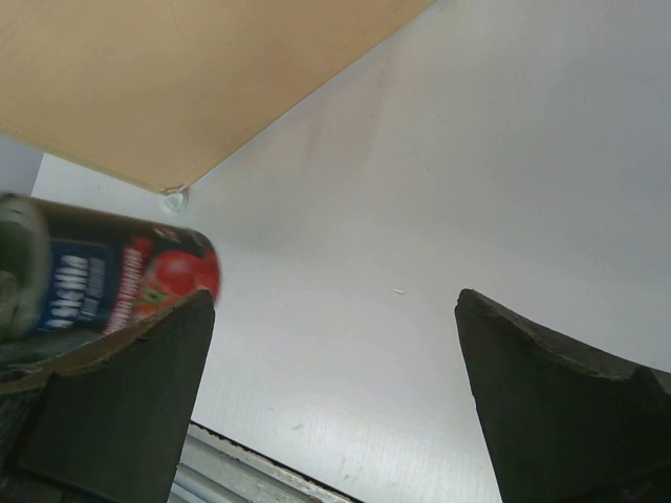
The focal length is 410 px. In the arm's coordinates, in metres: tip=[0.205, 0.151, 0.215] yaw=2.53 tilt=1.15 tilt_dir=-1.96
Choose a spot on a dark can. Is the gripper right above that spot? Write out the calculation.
Dark can: pixel (99, 271)
Spot straight below the gripper: (448, 319)
Offset right in the image: about -0.120 m
Offset up in the image: about 0.016 m
Image right, in the arm's axes = (cos(yaw), sin(yaw)) = (cos(2.53), sin(2.53)) = (-0.819, 0.574)
Image up, in the arm's axes = (-sin(yaw), cos(yaw)) = (-0.574, -0.819)
Move = offset right * image right + offset up * image up = -0.120 * (-0.819, 0.574) + 0.016 * (-0.574, -0.819) = (0.089, -0.082) m
Goal = tip + move = (0.205, 0.151) + (0.089, -0.082) = (0.294, 0.069) m
Distance to move = sqrt(0.089^2 + (-0.082)^2) = 0.121 m
Lined up (within 0.02 m)? 0.121 >= 0.02, so no
